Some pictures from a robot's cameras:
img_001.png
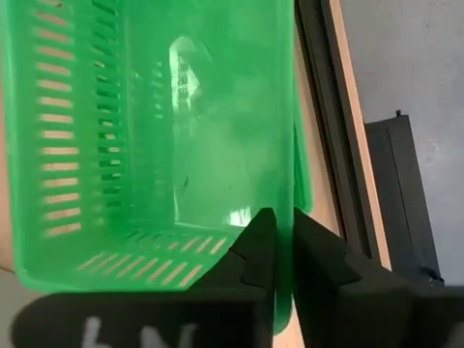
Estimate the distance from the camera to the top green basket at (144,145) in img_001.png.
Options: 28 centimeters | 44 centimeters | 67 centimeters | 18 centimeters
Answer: 18 centimeters
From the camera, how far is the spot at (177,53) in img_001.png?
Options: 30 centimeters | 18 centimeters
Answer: 18 centimeters
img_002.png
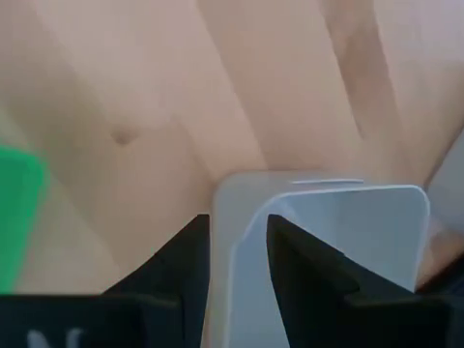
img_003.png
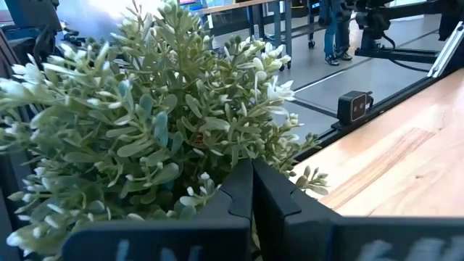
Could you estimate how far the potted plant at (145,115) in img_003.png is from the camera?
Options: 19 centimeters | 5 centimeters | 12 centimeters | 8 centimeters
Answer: 12 centimeters
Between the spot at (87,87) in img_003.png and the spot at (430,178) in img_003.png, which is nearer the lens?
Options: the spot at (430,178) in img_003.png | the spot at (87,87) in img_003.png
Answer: the spot at (87,87) in img_003.png
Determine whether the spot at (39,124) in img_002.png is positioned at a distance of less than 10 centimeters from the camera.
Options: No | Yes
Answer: No
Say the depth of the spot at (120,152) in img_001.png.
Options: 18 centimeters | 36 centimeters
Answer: 18 centimeters
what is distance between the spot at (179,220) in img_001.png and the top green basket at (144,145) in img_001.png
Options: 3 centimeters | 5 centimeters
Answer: 5 centimeters
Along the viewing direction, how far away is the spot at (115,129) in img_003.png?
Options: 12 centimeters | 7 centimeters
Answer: 12 centimeters
